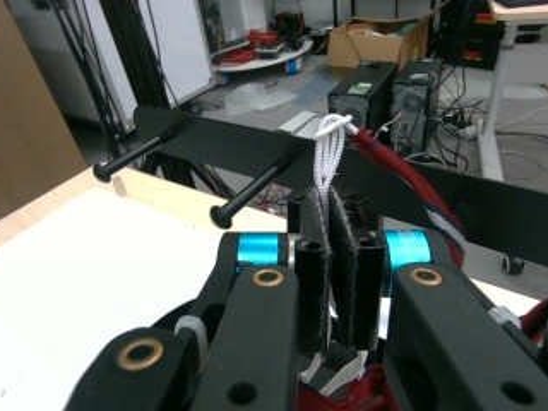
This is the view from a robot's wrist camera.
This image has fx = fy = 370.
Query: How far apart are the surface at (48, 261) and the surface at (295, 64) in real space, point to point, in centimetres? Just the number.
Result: 254
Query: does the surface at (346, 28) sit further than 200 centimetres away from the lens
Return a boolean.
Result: True
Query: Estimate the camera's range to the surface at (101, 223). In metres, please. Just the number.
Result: 0.44
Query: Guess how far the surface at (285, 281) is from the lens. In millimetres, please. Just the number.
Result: 68
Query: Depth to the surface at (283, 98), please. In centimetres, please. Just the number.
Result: 232
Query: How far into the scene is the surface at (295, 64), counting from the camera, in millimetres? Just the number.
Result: 2669
